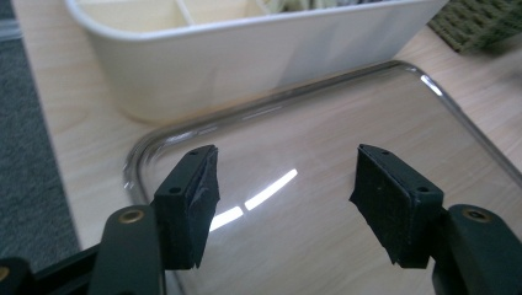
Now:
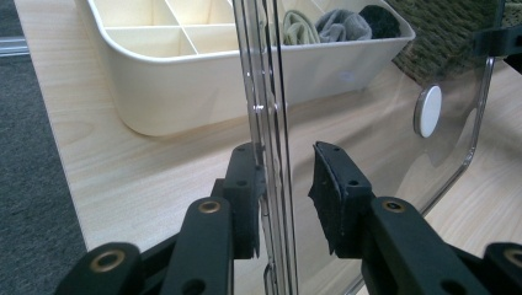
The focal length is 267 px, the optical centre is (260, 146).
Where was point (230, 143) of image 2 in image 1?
[235, 125]
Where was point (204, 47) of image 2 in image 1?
[206, 17]
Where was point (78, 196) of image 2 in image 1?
[72, 187]
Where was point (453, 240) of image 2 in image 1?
hidden
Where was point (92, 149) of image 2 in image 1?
[87, 136]
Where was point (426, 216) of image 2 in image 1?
hidden
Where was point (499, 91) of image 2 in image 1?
out of view
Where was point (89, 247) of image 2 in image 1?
[83, 241]
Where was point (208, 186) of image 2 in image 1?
hidden
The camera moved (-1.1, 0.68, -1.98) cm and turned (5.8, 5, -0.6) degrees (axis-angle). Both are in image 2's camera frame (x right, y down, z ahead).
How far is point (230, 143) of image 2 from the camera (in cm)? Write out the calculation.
Same point in image 1: (235, 125)
Lens distortion: small
Corrected for the turn = (235, 125) rotated by (-5.8, -5, 0.6) degrees = (211, 152)
Shift in x = 211 − 230 = -19 px
Pixels from centre = 211 − 260 = -49 px
Depth = (focal length × move right − pixels from centre × move ahead) / shift = (267 × (-1.1) − (-49) × (-1.98)) / (-19) = (-293.7 − 97.02) / (-19) = -390.72 / (-19) = 20.6 cm
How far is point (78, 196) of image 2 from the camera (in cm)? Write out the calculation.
Same point in image 1: (72, 187)
Lens distortion: small
Corrected for the turn = (72, 187) rotated by (-5.8, -5, 0.6) degrees = (29, 217)
Shift in x = 29 − 78 = -49 px
Pixels from centre = 29 − 260 = -231 px
Depth = (focal length × move right − pixels from centre × move ahead) / shift = (267 × (-1.1) − (-231) × (-1.98)) / (-49) = (-293.7 − 457.38) / (-49) = -751.08 / (-49) = 15.3 cm
